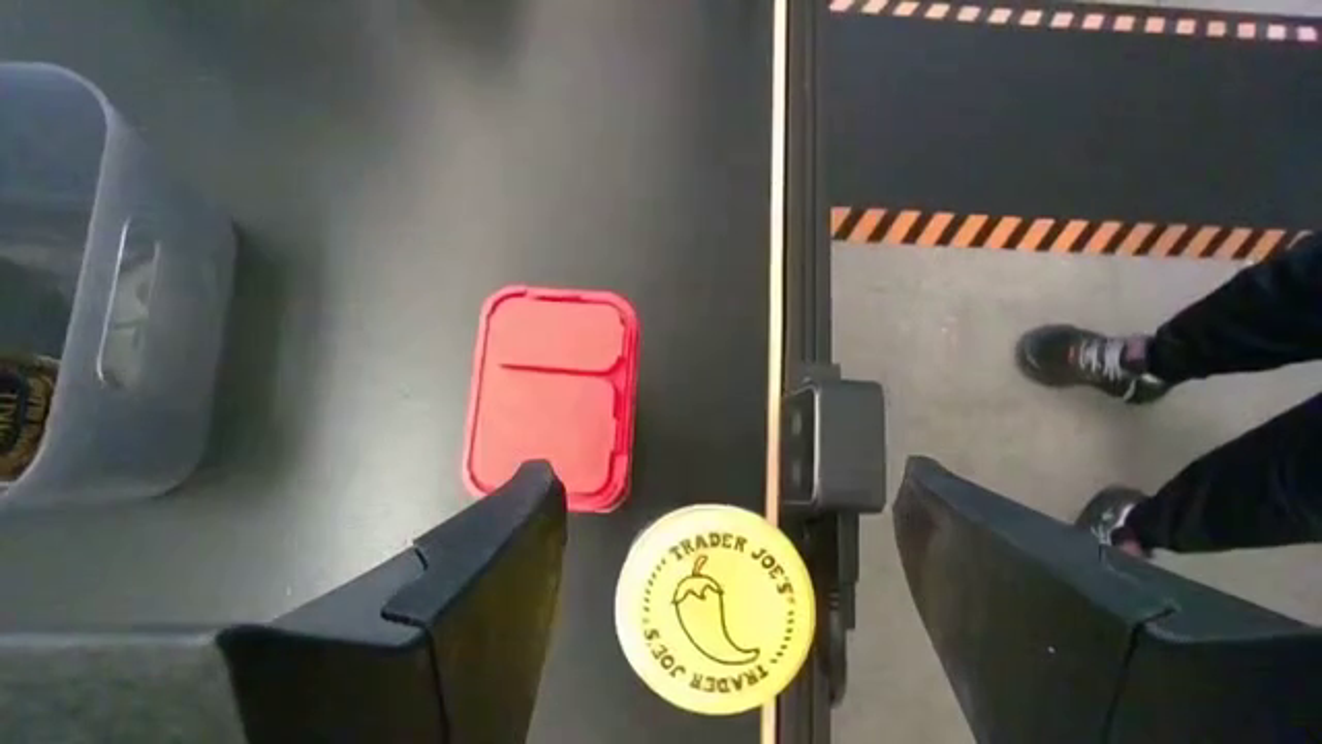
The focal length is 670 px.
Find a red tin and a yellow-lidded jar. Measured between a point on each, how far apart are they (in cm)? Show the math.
Red tin: at (552, 393), depth ≈ 19.3 cm
Yellow-lidded jar: at (715, 608), depth ≈ 15.8 cm
Offset in the image plane ≈ 6.7 cm
Depth offset = 19.3 - 15.8 = 3.5 cm
Total distance = √(offset in the image plane² + depth offset²) = √(6.7² + 3.5²) = 7.6 cm
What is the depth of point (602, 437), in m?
0.191
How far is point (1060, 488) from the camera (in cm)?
109.7
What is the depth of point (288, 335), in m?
0.274
